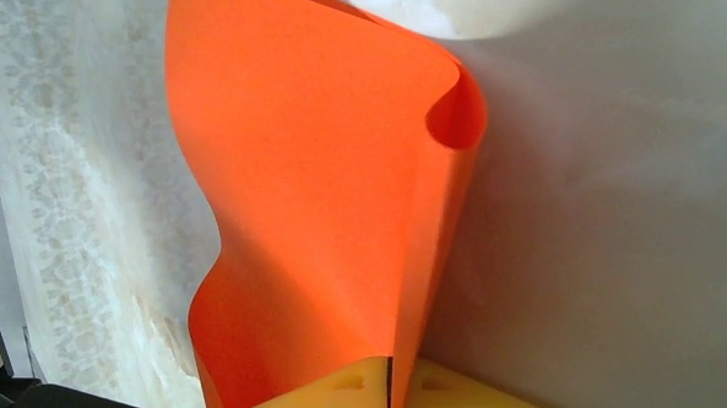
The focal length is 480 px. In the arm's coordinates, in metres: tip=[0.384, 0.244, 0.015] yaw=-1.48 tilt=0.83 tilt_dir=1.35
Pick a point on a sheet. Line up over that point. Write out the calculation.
Sheet: at (319, 183)
Where the gripper would land: (406, 376)
Error right in the image ≈ -0.019 m
Error up in the image ≈ 0.038 m
Image right, in the arm's axes = (cos(yaw), sin(yaw)) = (cos(-1.48), sin(-1.48)) = (0.091, -0.996)
Image up, in the arm's axes = (-sin(yaw), cos(yaw)) = (0.996, 0.091)
Move = error right × image right + error up × image up = -0.019 × (0.091, -0.996) + 0.038 × (0.996, 0.091) = (0.036, 0.022) m
Goal = tip + move = (0.384, 0.244) + (0.036, 0.022) = (0.420, 0.266) m
Distance to move = √(0.036² + 0.022²) = 0.042 m
Lined up before moving (within 0.02 m)? 0.042 ≥ 0.02, so no
